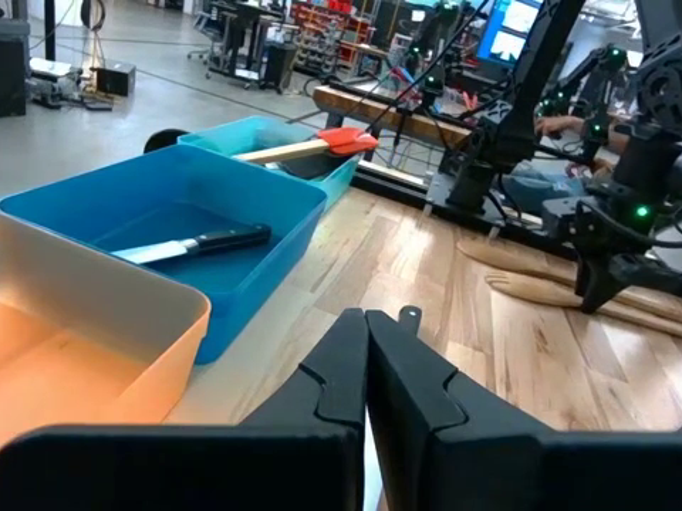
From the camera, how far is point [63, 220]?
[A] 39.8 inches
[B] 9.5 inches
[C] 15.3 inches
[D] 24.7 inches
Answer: [C]
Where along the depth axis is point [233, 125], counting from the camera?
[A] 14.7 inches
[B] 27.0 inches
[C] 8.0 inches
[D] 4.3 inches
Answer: [B]
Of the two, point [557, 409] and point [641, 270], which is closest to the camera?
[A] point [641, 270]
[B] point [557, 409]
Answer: [B]
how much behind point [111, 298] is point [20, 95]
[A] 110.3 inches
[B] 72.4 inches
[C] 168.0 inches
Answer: [A]
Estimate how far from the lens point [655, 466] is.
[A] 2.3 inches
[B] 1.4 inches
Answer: [B]
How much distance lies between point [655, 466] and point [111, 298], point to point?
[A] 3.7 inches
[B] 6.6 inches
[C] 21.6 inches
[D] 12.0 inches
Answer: [D]
